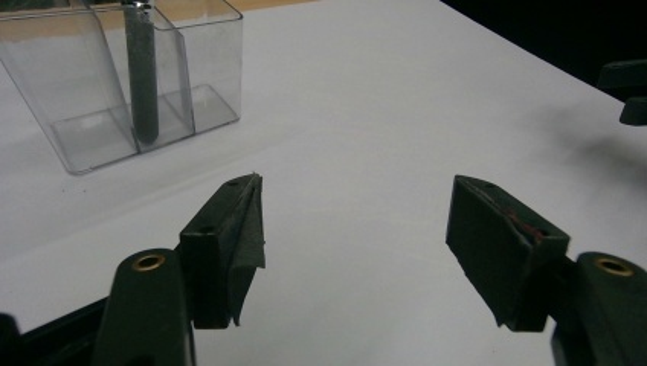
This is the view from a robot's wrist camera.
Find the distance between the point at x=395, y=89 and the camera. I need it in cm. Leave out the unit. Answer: 36.4
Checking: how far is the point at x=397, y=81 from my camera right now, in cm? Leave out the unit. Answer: 37.5
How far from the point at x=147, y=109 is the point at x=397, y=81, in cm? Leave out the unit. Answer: 26.4
